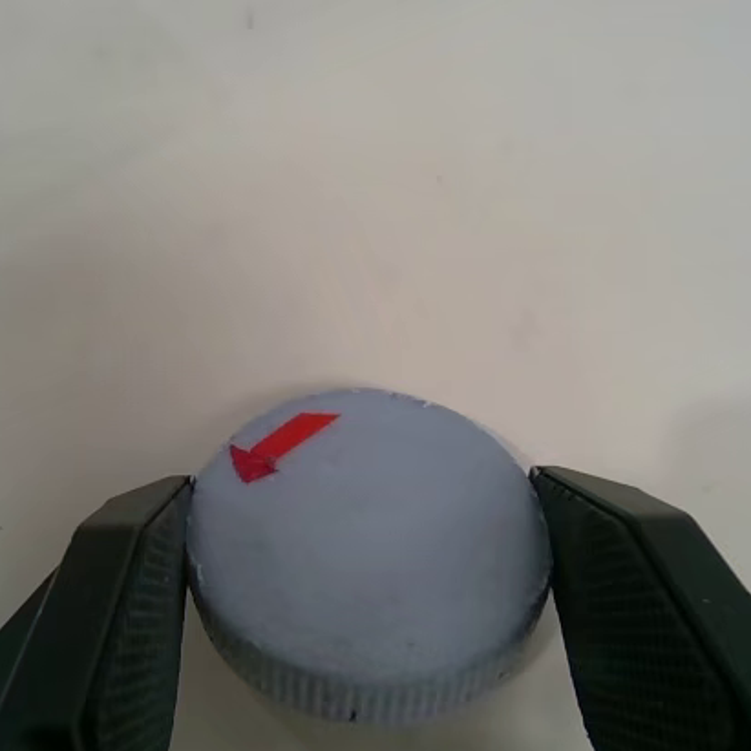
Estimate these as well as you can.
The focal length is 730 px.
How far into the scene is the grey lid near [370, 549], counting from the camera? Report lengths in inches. 3.4 in
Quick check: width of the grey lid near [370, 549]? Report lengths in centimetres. 4.5 cm
